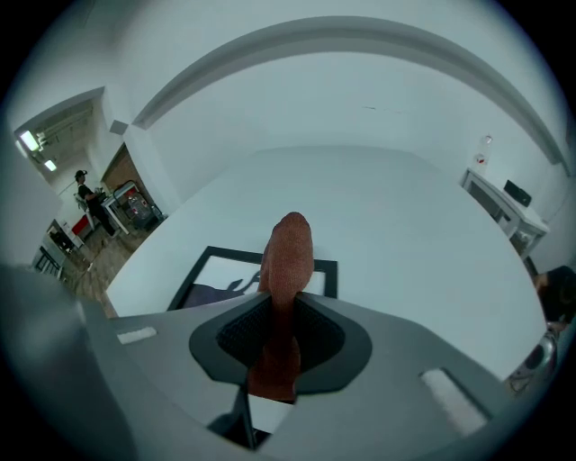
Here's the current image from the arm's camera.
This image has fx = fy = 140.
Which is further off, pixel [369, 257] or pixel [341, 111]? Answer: Probably pixel [341, 111].
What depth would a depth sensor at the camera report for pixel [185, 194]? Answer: 144.6 cm or so.
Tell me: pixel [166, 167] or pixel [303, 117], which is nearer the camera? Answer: Closer: pixel [303, 117]
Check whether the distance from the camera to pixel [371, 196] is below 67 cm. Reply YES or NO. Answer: YES
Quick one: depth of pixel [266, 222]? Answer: I'd say 24.3 cm.
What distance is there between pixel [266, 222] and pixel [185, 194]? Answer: Around 177.5 cm, point to point.
